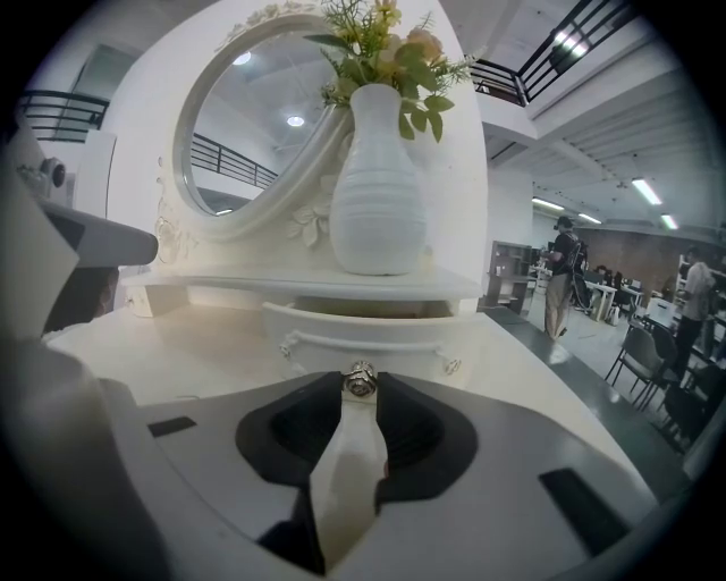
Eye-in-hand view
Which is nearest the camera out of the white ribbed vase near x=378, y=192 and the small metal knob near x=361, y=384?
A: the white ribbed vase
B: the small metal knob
B

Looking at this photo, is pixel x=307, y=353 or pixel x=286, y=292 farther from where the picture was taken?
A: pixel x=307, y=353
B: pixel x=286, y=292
B

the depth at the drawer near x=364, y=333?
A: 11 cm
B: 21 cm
A

